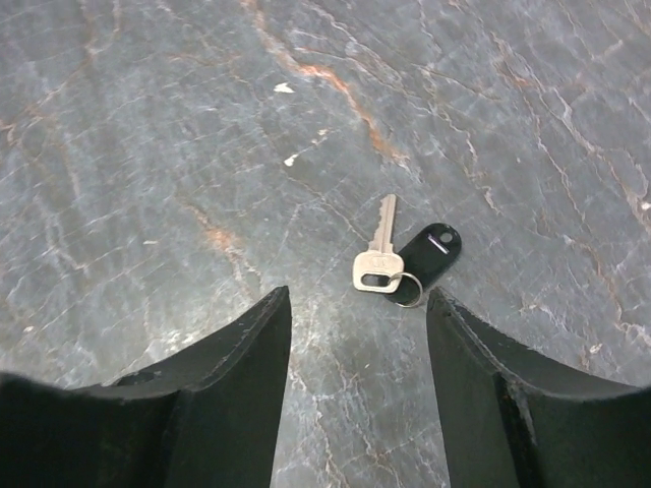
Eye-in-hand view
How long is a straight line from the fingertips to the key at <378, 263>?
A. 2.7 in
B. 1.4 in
A
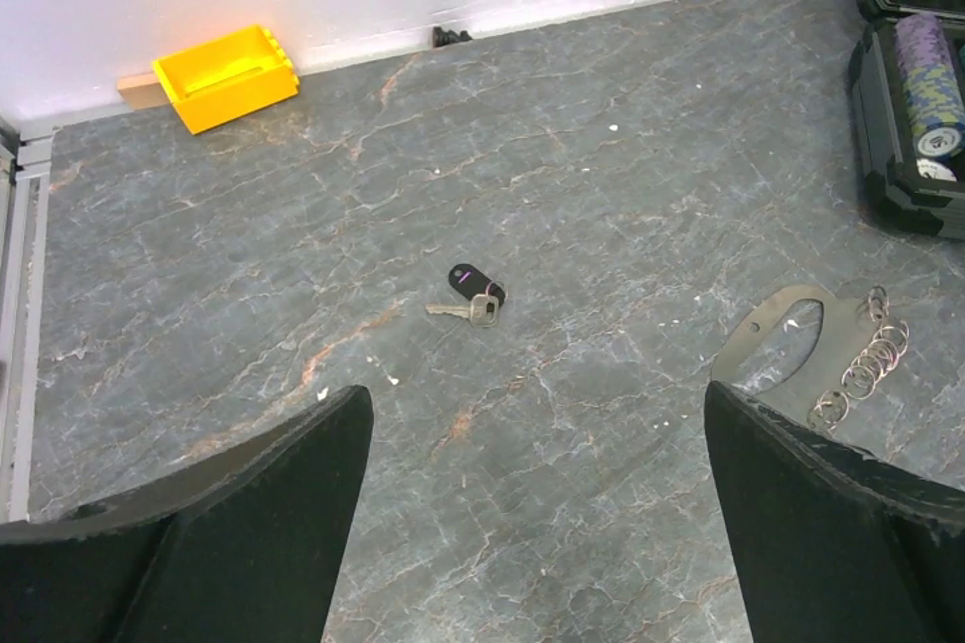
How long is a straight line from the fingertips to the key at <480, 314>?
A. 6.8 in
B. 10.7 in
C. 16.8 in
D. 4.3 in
B
